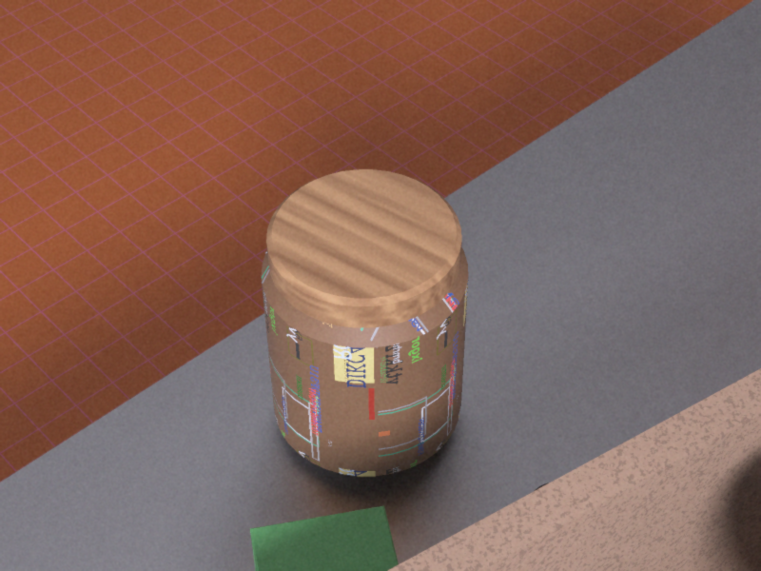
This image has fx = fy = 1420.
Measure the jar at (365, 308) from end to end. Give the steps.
True size ≈ 11.8 cm
Edges: (365, 169), (365, 475)
Size in pixels = 475 − 169 = 306 px
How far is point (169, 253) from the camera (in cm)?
154.4
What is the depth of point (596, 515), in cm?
41.0
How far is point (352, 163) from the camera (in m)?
1.644
